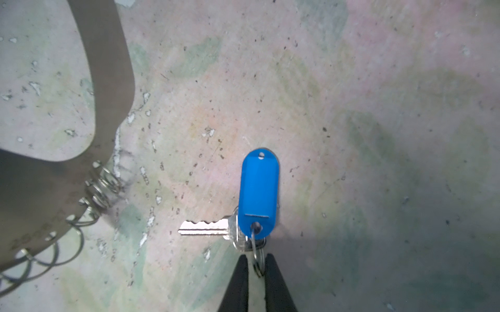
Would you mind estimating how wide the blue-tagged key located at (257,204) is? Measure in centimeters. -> 2.1 cm
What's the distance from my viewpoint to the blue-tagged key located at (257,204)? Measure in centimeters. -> 9.8 cm
